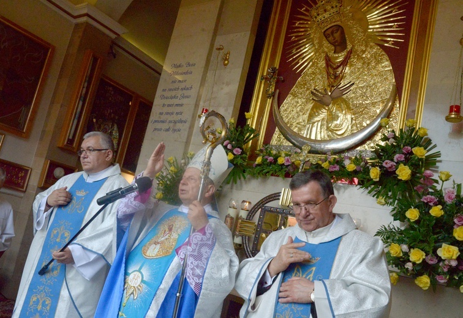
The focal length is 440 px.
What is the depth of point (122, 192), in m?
2.715
